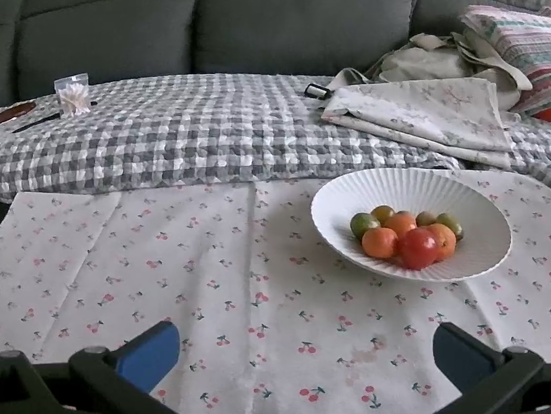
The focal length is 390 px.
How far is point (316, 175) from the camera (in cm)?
53.1
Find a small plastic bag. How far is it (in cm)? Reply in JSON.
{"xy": [73, 90], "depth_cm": 62.2}
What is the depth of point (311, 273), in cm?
38.2
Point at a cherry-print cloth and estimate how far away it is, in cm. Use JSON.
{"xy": [300, 341], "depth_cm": 31.2}
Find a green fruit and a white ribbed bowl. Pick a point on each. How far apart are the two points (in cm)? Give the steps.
Green fruit: at (446, 220), depth ≈ 39.9 cm
White ribbed bowl: at (364, 189), depth ≈ 46.6 cm
Offset across the image ≈ 8.8 cm
Depth offset = 46.6 - 39.9 = 6.7 cm
Total distance = √(offset across the image² + depth offset²) = √(8.8² + 6.7²) = 11.1 cm
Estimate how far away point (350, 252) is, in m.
0.359
